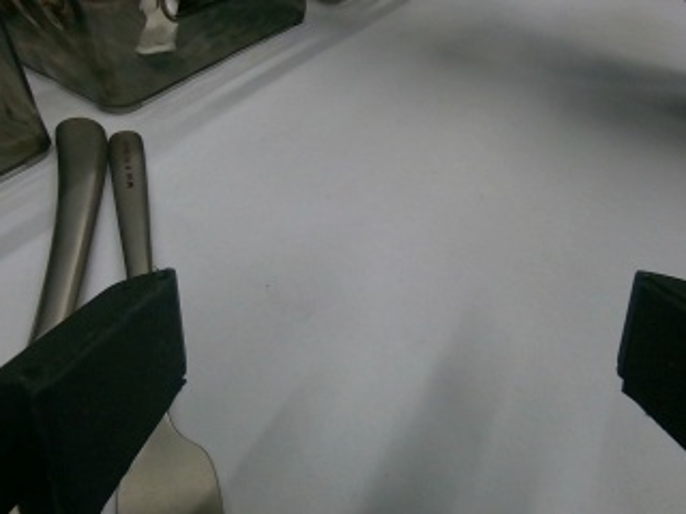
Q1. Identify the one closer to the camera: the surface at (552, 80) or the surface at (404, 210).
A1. the surface at (404, 210)

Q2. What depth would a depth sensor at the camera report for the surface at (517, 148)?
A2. 24.0 cm

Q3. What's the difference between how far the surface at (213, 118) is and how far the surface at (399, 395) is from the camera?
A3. 7.4 cm

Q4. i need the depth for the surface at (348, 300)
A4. 16.3 cm

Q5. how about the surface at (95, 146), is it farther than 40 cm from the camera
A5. nope

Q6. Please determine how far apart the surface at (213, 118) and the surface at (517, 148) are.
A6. 15.3 cm

